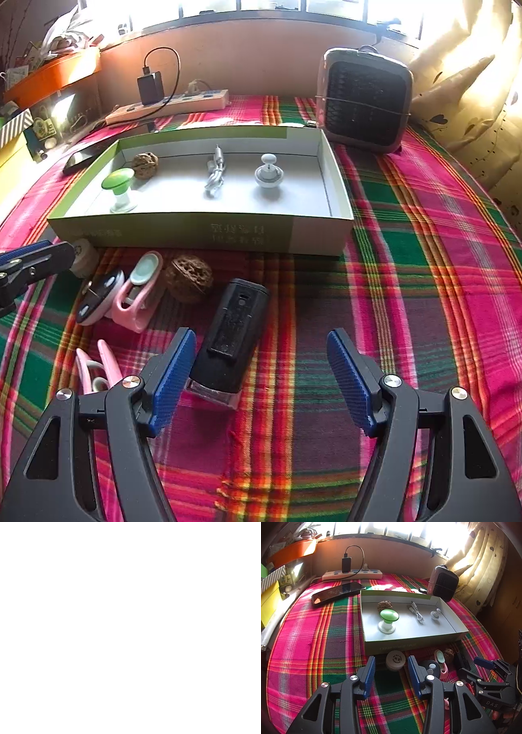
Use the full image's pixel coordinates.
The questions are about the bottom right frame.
I'm curious how wide the round tin @ (x=396, y=660) is. Measure in cm. Round it. Don't use digits.
Three centimetres
What distance separates the round tin @ (x=396, y=660) from the camera, in cm? Round it. Don't use digits.
Thirteen centimetres
